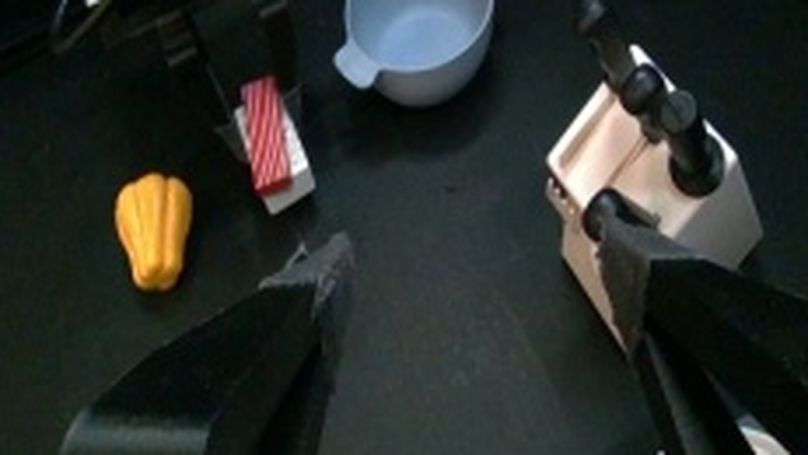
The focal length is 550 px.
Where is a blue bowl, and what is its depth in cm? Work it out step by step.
Location: (421, 22)
Edge pixels: (348, 0), (493, 29)
Size in the image = sqrt((493 - 348)^2 + (29 - 0)^2) = 148 px
True size: about 13.2 cm
Depth = focal length * true size / size in the image = 550 * 13.2 / 148 = 49.1 cm
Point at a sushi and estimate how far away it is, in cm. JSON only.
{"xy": [267, 138], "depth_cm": 42.9}
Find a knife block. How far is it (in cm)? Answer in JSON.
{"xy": [648, 162], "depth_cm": 31.8}
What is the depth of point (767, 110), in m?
0.430
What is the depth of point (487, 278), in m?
0.399
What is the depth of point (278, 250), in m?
0.435
